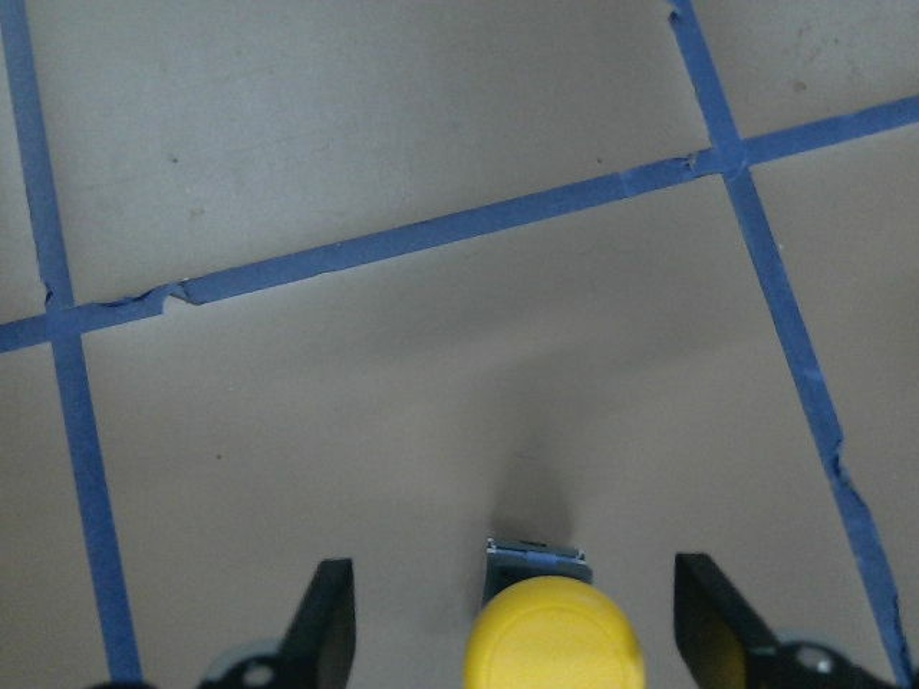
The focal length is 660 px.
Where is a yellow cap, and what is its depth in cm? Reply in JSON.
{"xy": [550, 632], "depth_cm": 14.8}
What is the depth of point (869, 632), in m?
0.209
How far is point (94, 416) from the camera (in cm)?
22.4
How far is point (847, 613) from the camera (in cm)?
21.0
